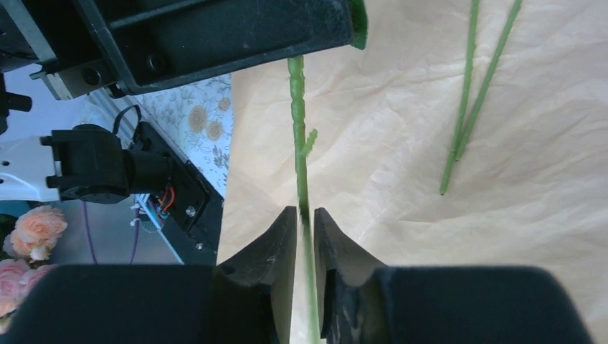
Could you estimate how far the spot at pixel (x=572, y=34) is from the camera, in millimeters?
~231 millimeters

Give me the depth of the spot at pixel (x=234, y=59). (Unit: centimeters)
~10.9 centimeters

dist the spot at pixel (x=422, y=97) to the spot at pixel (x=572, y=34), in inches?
~4.4 inches

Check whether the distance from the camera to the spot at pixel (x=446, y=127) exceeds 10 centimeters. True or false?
true

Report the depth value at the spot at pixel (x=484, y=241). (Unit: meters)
~0.246 meters

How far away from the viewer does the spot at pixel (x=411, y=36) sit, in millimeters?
~289 millimeters

